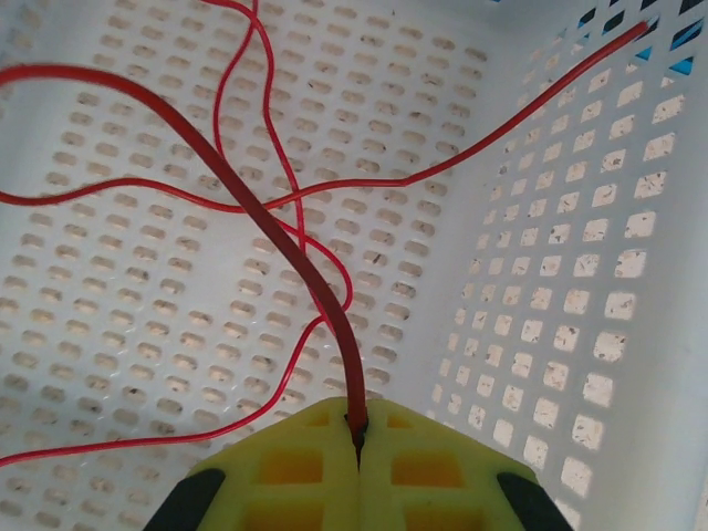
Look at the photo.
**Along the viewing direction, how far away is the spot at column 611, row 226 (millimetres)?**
111 millimeters

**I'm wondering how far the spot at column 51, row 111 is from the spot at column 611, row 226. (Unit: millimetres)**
223 millimeters

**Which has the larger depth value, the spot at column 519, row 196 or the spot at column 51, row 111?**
the spot at column 51, row 111

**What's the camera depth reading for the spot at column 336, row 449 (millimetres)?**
69 millimeters

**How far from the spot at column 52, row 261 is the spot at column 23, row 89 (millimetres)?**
75 millimeters

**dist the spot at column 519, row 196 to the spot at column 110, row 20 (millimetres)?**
196 millimeters

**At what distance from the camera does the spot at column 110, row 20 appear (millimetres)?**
194 millimeters

